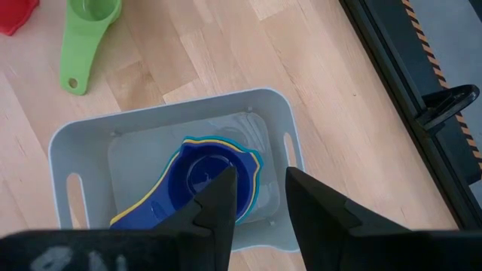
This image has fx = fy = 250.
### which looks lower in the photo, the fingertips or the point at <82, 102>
The fingertips.

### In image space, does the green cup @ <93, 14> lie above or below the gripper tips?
Above.

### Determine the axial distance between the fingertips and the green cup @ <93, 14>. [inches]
7.6 in.

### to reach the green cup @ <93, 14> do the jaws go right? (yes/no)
No.

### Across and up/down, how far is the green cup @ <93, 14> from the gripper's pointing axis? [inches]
6.7 in to the left, 3.4 in up.

